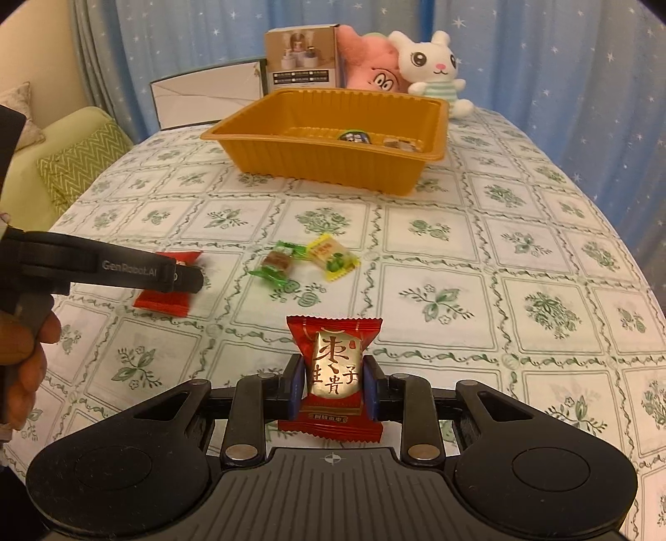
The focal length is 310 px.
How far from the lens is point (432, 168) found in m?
0.348

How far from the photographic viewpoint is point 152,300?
0.695 ft

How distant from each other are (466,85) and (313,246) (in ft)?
2.094

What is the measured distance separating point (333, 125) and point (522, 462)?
477 millimetres

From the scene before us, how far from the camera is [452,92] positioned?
1.463 ft

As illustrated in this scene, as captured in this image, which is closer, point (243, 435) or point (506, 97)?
point (243, 435)

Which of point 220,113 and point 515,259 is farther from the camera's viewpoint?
point 220,113

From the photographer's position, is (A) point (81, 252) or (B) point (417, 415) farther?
(A) point (81, 252)

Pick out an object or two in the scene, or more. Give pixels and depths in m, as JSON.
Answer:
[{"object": "green cushion", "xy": [83, 162], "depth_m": 0.832}, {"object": "red-and-gold snack pack", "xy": [335, 366], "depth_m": 0.126}]

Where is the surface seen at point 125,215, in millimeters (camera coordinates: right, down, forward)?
(-264, -91, 325)

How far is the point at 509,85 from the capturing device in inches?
21.89

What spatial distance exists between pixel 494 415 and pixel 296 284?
178 mm

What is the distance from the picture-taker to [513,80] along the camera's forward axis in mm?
544

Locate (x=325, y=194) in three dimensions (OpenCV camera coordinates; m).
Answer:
(-0.008, -0.098, 0.316)

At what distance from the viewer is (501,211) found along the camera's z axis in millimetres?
289

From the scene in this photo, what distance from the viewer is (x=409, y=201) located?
300 millimetres

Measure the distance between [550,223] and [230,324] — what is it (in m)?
0.331

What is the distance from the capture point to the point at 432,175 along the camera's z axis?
13.30 inches
